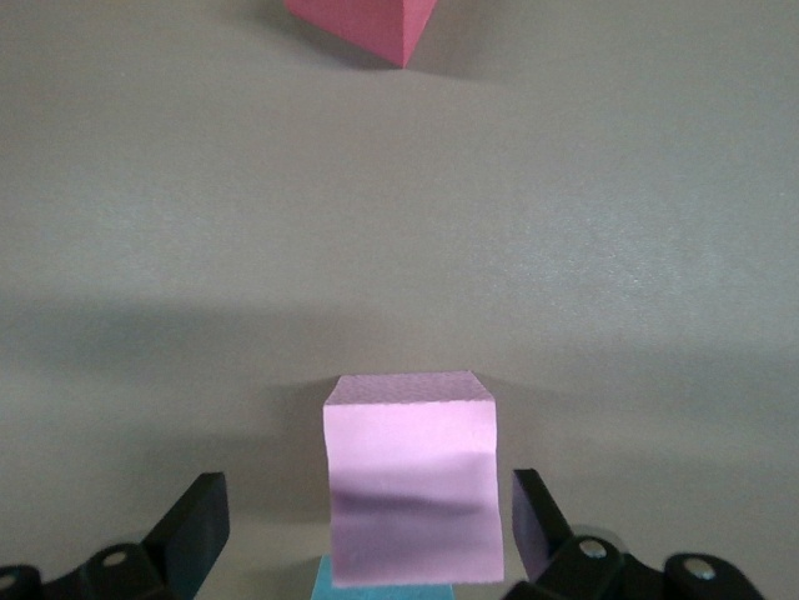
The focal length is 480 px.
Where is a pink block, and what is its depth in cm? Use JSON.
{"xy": [410, 480], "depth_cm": 15.9}
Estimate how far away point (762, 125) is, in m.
0.221
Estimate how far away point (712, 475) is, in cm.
22.3
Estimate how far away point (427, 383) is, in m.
0.198
